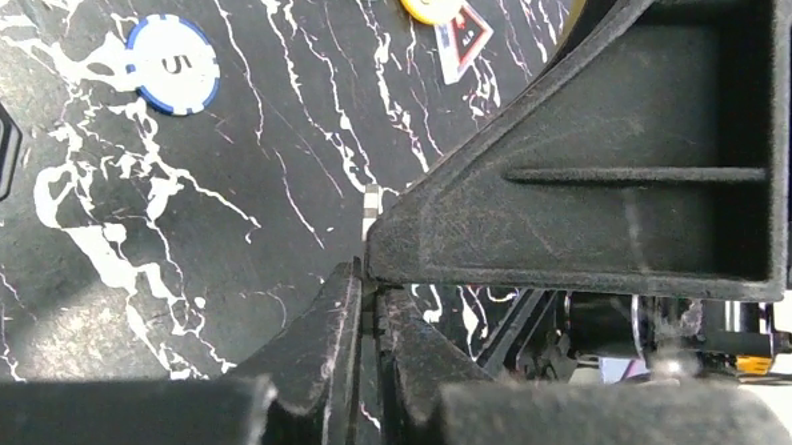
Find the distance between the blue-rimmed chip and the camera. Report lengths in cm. 22.7 cm
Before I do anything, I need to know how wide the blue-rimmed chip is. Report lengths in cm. 3.8 cm
